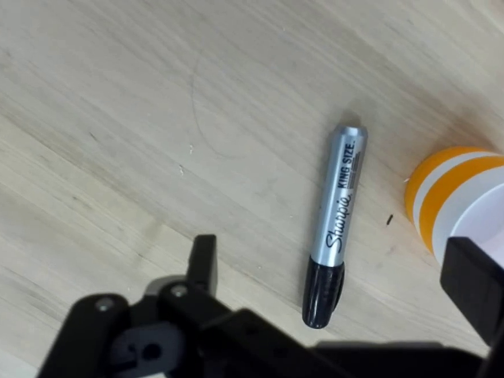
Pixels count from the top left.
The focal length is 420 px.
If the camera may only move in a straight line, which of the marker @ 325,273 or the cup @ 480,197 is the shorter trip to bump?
the cup

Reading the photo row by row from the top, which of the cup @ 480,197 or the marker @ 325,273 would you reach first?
the cup

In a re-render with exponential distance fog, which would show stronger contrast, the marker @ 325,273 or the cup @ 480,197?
the cup

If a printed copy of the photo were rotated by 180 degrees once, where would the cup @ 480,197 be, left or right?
left

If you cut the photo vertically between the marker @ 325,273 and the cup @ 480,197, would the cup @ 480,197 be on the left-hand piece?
no

